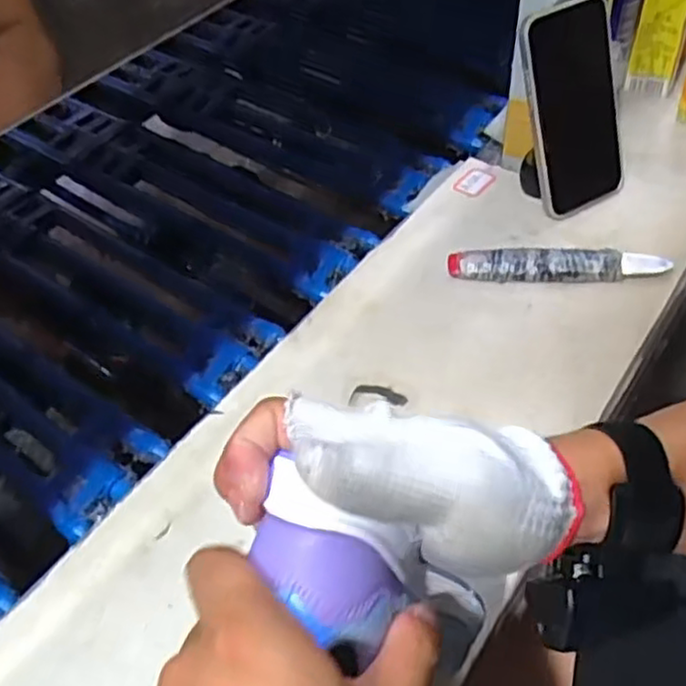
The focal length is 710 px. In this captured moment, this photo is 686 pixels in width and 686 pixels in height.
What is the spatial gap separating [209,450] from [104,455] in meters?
0.134

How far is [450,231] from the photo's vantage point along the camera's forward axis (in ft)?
1.894

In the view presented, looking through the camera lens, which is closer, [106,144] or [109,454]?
[109,454]

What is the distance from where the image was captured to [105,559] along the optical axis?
1.412 feet

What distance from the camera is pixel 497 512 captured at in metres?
0.260

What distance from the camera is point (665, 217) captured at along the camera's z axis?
22.79 inches

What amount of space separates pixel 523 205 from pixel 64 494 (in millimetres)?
436

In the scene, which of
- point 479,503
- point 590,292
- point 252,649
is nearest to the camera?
point 252,649

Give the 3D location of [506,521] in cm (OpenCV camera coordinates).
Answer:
(6.1, 6.6, 26.2)

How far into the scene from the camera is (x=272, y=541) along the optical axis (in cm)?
26.5

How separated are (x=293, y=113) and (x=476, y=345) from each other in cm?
41.2

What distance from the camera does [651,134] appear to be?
0.646 m

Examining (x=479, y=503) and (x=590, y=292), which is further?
(x=590, y=292)

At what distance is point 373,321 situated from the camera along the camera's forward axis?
0.534 m

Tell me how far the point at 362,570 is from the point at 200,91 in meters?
0.750

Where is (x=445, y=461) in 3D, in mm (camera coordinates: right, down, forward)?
(38, 43, 261)

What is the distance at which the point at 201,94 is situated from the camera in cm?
86.7

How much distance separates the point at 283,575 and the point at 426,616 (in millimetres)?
66

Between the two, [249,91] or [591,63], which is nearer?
[591,63]

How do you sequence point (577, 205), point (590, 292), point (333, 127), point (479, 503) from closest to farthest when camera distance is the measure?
point (479, 503)
point (590, 292)
point (577, 205)
point (333, 127)

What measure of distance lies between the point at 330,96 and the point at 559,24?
340 mm

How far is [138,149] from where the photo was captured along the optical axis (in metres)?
0.804

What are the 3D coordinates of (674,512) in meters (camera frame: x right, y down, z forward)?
(0.146, 0.074, 0.309)
